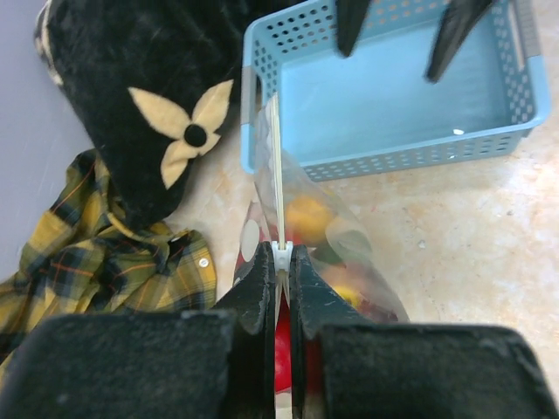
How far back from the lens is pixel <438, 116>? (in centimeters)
38.8 centimeters
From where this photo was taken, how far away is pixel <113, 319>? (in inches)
1.4 inches
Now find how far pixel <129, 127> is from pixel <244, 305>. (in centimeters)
39.1 centimeters
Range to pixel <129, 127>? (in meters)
0.411 meters
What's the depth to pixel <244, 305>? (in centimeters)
8.6 centimeters
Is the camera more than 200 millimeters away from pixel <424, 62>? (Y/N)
Y
